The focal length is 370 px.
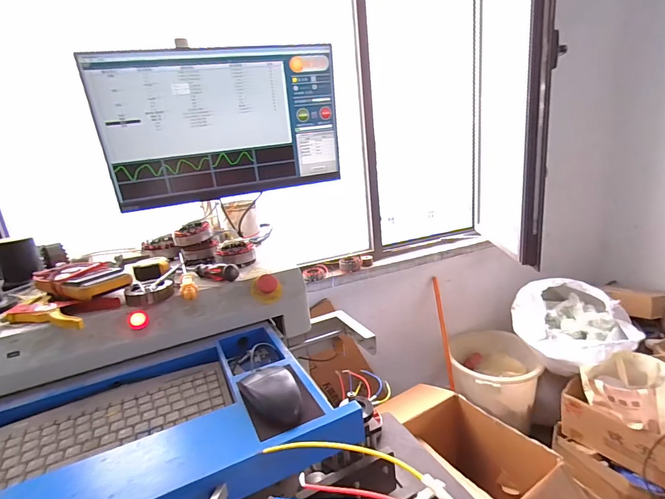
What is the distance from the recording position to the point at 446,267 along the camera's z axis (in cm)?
172.2

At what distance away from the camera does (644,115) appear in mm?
1783

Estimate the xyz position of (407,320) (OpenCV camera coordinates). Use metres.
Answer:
(0.360, 0.339, 1.752)

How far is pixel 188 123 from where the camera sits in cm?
73.3

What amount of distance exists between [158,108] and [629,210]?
2.229 meters

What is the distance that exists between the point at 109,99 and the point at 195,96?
151 millimetres

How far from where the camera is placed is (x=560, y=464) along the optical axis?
3.507ft

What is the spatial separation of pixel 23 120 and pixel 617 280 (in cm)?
277.4

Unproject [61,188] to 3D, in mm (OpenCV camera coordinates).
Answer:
(-1052, -236, 1426)

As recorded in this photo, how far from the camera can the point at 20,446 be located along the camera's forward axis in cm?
46.0

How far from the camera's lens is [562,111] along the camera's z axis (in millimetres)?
2085

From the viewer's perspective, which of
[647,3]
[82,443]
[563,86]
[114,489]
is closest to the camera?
[114,489]

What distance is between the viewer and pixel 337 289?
5.133 ft

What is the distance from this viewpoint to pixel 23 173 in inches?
50.88

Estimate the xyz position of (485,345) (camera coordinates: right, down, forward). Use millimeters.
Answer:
(762, 478, 1835)

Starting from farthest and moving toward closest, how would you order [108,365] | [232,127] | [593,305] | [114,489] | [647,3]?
[647,3] → [593,305] → [232,127] → [108,365] → [114,489]

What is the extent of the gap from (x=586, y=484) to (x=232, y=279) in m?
1.457

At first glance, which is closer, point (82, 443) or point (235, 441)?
point (235, 441)

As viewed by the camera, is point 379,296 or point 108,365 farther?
point 379,296

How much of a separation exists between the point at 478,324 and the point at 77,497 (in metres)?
1.804

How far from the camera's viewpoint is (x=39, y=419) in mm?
504

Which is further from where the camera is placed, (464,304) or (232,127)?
(464,304)

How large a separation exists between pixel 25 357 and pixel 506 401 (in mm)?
1579
